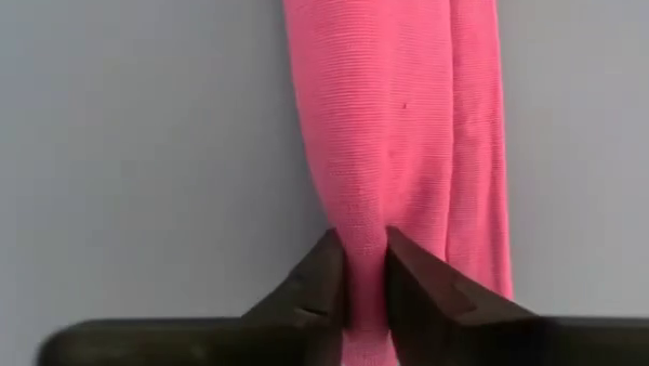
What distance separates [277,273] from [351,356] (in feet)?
0.112

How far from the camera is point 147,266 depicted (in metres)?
0.107

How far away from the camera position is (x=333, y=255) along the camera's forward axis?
0.087 meters

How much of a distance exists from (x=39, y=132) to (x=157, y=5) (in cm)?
4.7

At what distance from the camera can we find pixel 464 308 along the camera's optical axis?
0.062m

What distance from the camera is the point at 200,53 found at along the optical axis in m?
0.100

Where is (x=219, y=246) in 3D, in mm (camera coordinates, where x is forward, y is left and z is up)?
(109, 32, -20)

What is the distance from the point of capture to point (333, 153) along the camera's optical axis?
0.313 feet

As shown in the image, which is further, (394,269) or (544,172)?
(544,172)

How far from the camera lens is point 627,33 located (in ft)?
0.380

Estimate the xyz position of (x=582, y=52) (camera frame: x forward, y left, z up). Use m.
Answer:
(0.115, -0.086, 0.043)

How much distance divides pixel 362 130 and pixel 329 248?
0.032 meters

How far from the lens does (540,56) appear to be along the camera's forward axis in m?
0.113

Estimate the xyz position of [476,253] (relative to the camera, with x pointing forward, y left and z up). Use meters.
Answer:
(0.117, -0.051, -0.024)

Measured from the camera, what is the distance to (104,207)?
102 mm

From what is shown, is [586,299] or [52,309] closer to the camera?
[52,309]

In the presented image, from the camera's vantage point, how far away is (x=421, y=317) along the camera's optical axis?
0.243 feet

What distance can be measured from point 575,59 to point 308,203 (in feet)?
0.329

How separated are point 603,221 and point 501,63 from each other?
2.77 inches

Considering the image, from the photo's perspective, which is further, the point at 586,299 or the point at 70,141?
the point at 586,299

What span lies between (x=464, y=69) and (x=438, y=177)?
35 mm
